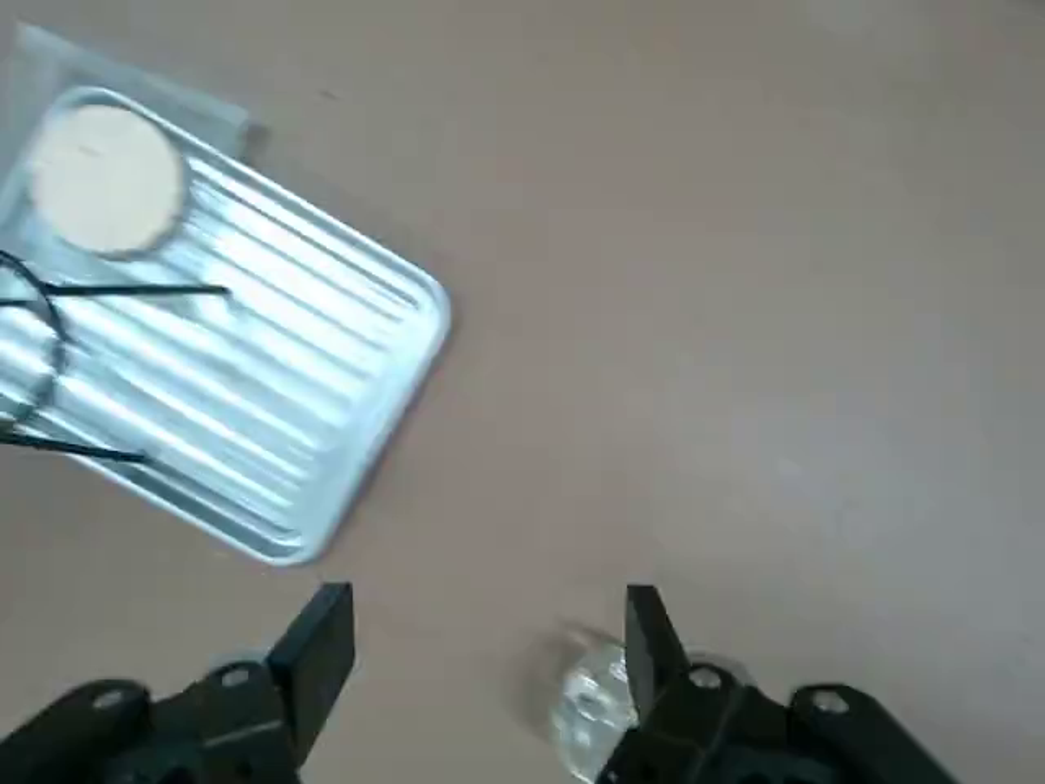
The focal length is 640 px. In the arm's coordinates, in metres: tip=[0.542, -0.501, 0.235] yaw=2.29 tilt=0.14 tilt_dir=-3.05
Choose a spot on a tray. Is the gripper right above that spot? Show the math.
Tray: at (247, 425)
Going straight down, the gripper lands at: (487, 477)
Gap right in the picture ≈ -0.145 m
Gap up in the picture ≈ 0.033 m
Picture right, in the arm's axes = (cos(yaw), sin(yaw)) = (cos(2.29), sin(2.29)) = (-0.659, 0.752)
Picture up, in the arm's axes = (-sin(yaw), cos(yaw)) = (-0.752, -0.659)
Move = gap right * picture right + gap up * picture up = -0.145 * (-0.659, 0.752) + 0.033 * (-0.752, -0.659) = (0.071, -0.131) m
Goal = tip + move = (0.542, -0.501) + (0.071, -0.131) = (0.613, -0.632) m
Distance to move = sqrt(0.071^2 + (-0.131)^2) = 0.149 m
Lined up (within 0.02 m)? 0.149 >= 0.02, so no
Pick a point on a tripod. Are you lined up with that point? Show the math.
Tripod: at (137, 291)
Going straight down, the gripper lands at: (487, 477)
Gap right in the picture ≈ -0.208 m
Gap up in the picture ≈ 0.113 m
Picture right, in the arm's axes = (cos(yaw), sin(yaw)) = (cos(2.29), sin(2.29)) = (-0.659, 0.752)
Picture up, in the arm's axes = (-sin(yaw), cos(yaw)) = (-0.752, -0.659)
Move = gap right * picture right + gap up * picture up = -0.208 * (-0.659, 0.752) + 0.113 * (-0.752, -0.659) = (0.052, -0.231) m
Goal = tip + move = (0.542, -0.501) + (0.052, -0.231) = (0.594, -0.732) m
Distance to move = sqrt(0.052^2 + (-0.231)^2) = 0.237 m
Lined up (within 0.02 m)? 0.237 >= 0.02, so no
